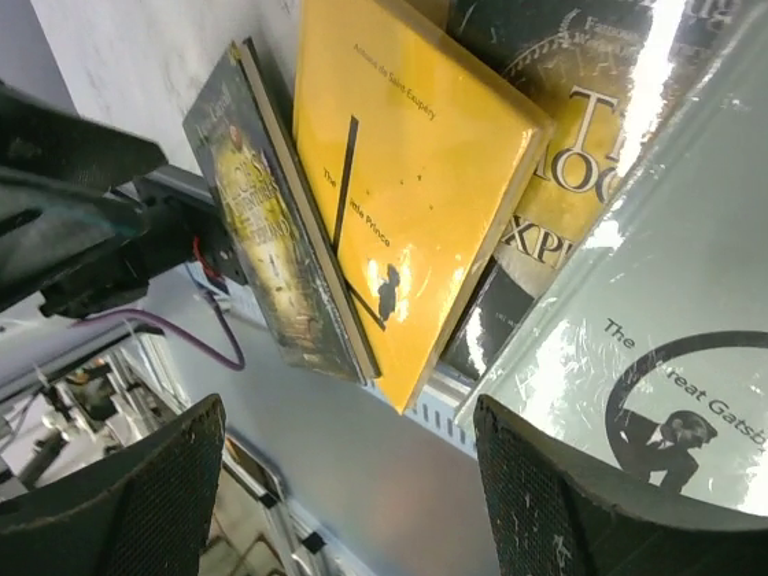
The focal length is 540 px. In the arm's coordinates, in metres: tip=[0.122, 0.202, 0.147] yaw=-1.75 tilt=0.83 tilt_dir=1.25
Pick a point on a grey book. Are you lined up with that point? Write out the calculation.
Grey book: pixel (672, 329)
Where the gripper would land, going straight down: (573, 238)
Gap right in the image ≈ 0.047 m
Gap up in the image ≈ -0.004 m
Image right, in the arm's axes = (cos(yaw), sin(yaw)) = (cos(-1.75), sin(-1.75)) = (-0.178, -0.984)
Image up, in the arm's axes = (-sin(yaw), cos(yaw)) = (0.984, -0.178)
Move = gap right * image right + gap up * image up = 0.047 * (-0.178, -0.984) + (-0.004) * (0.984, -0.178) = (-0.012, -0.046) m
New position = tip + move = (0.122, 0.202) + (-0.012, -0.046) = (0.110, 0.156) m
Length of the move = sqrt((-0.012)^2 + (-0.046)^2) = 0.048 m
Lined up (within 0.02 m)? 0.048 >= 0.02, so no
